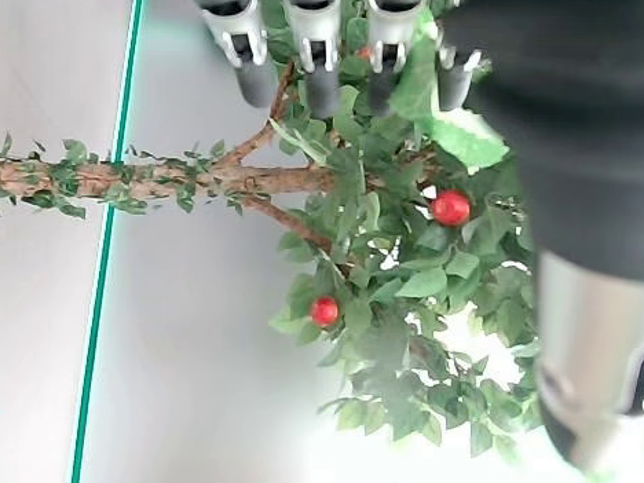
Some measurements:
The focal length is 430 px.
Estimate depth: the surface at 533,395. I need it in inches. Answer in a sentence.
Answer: I'd say 20 inches.
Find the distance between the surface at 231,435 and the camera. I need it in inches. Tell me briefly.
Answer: Close to 35 inches.
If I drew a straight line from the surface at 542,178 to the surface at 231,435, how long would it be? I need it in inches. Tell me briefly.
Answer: Close to 38 inches.
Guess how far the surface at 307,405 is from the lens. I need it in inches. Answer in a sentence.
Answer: The camera is 36 inches from the surface at 307,405.
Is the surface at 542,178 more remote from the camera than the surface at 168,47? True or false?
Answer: False.
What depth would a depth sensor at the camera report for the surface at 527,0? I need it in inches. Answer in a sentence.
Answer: It's about 2 inches away.
